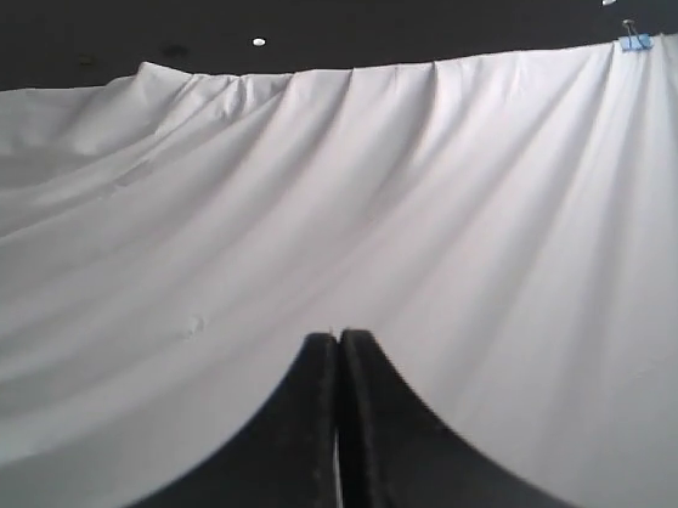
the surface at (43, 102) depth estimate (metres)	1.128
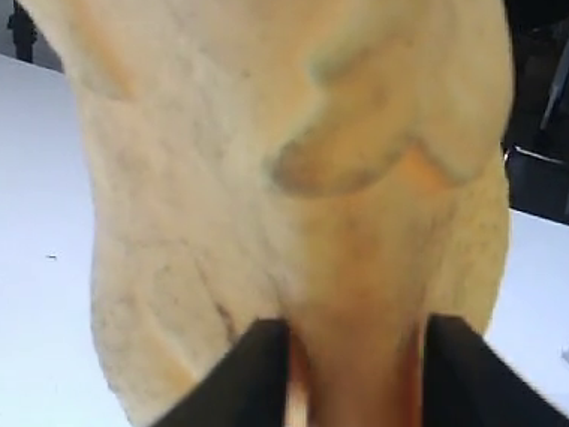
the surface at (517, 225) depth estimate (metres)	0.652
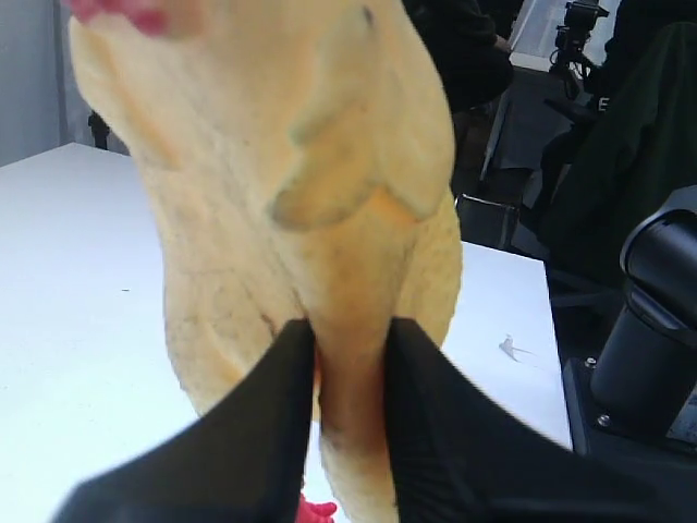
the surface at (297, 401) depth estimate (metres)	0.085
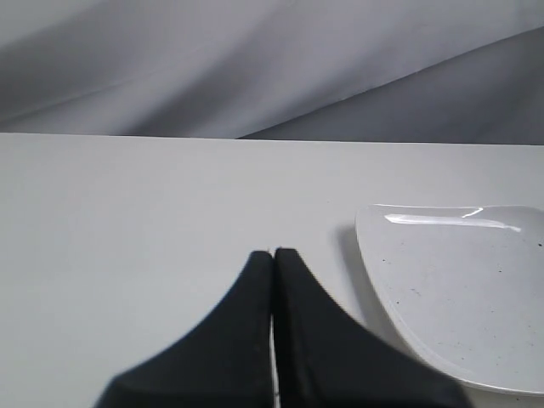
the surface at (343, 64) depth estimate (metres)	0.766
